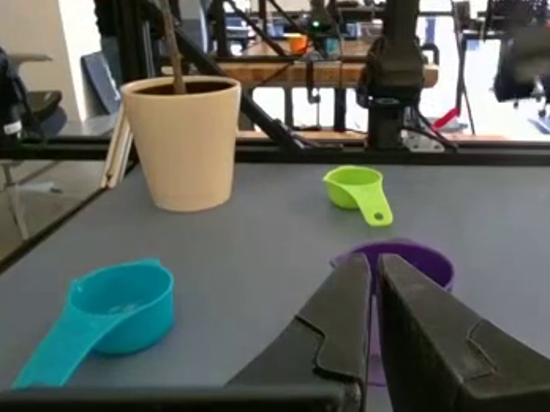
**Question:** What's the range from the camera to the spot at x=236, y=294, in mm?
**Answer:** That's 425 millimetres.

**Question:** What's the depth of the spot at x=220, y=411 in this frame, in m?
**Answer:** Depth: 0.036 metres.

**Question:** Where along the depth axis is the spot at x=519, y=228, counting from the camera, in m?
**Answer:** About 0.505 metres.

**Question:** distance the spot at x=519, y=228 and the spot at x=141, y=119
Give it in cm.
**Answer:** Looks like 41.2 centimetres.

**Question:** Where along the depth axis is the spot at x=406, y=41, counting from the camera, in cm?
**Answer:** Close to 67.1 centimetres.

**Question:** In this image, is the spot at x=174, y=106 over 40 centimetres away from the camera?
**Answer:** yes

